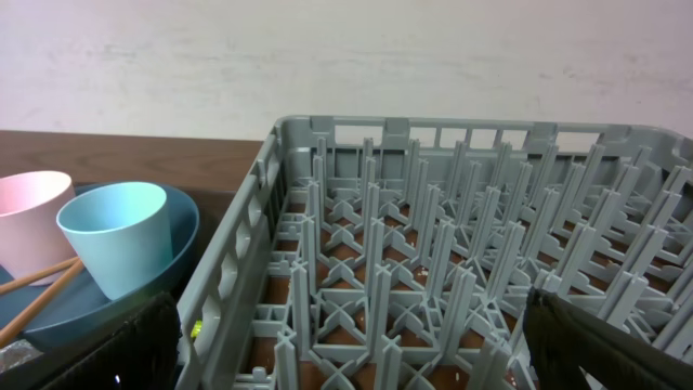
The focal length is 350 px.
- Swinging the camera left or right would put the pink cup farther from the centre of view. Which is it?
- right
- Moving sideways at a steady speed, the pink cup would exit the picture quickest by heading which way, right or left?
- left
